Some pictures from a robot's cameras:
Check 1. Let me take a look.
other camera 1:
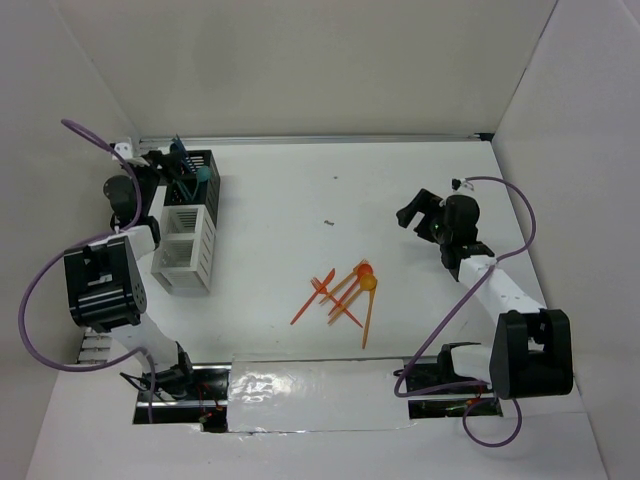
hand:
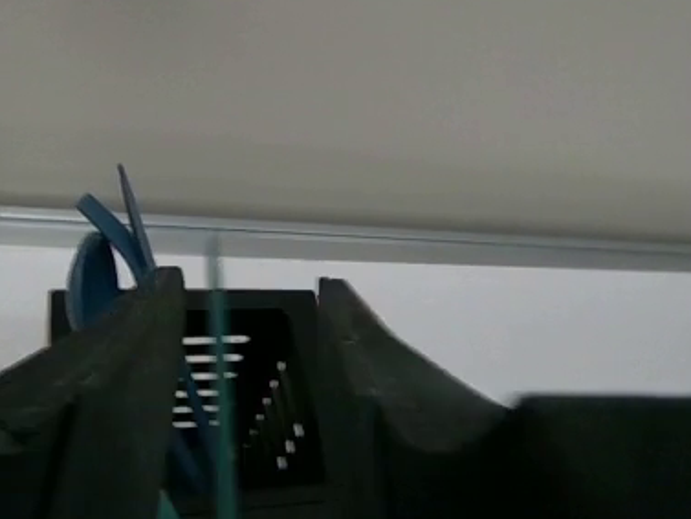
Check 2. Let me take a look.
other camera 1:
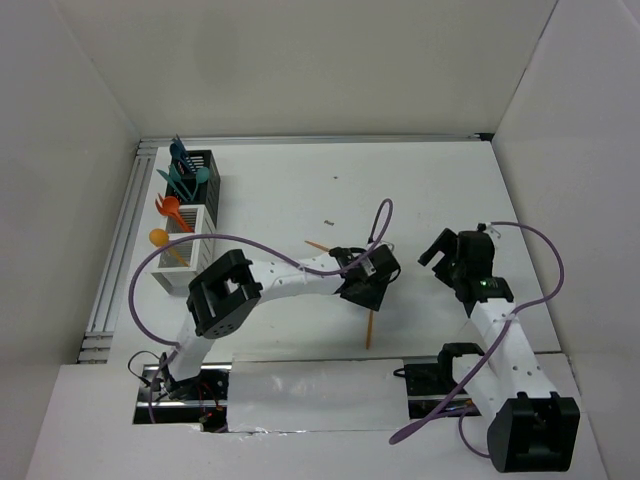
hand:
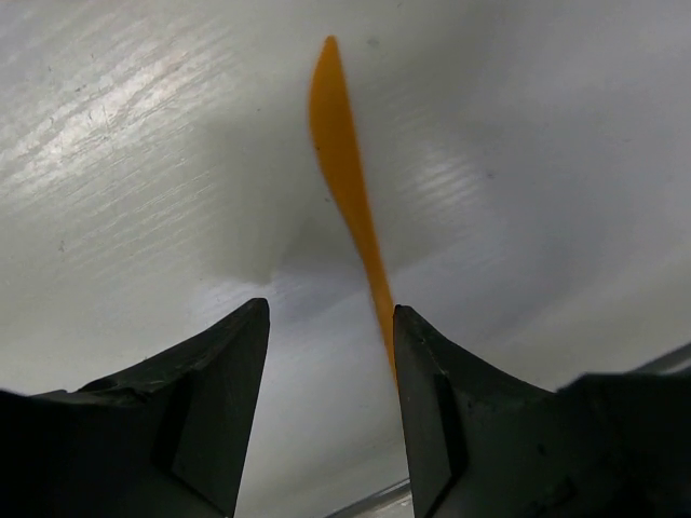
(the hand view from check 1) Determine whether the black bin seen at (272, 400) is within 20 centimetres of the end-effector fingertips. yes
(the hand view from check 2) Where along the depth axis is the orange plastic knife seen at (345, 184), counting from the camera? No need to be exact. about 15 centimetres
